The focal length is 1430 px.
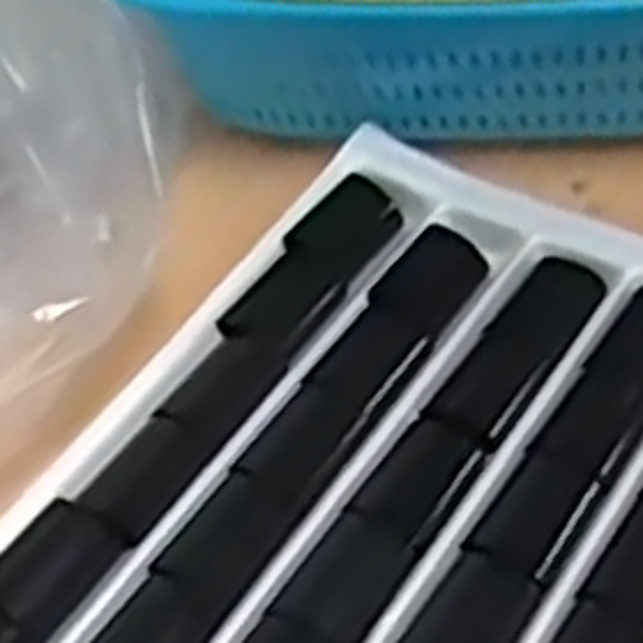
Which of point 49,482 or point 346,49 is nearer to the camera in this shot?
point 49,482

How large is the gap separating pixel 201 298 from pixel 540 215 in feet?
0.49

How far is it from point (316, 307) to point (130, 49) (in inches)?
5.07

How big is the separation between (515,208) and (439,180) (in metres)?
0.04

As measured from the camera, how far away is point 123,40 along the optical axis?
1.912 ft

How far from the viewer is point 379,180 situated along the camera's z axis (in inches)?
24.68

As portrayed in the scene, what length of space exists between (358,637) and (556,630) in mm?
65

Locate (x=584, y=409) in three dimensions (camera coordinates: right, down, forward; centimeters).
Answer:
(10.0, 3.3, 54.1)

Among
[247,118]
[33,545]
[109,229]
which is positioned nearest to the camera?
[33,545]

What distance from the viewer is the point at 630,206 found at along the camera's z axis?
0.63 meters

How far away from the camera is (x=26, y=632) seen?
502mm

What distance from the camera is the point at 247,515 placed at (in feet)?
1.70

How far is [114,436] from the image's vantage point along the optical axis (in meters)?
0.56

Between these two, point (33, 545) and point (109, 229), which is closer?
point (33, 545)

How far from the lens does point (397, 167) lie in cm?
62.8

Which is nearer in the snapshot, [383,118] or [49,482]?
[49,482]

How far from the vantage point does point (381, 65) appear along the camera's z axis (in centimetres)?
61.5

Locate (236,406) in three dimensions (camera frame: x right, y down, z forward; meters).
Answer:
(-0.032, 0.032, 0.555)

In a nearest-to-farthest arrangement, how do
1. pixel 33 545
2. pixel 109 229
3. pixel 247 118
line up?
1. pixel 33 545
2. pixel 109 229
3. pixel 247 118

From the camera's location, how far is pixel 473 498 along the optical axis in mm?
509

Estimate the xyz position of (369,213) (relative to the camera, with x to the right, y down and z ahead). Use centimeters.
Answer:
(2.1, -4.7, 62.3)

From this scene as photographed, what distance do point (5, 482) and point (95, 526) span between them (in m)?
0.05

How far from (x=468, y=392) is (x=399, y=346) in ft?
0.14
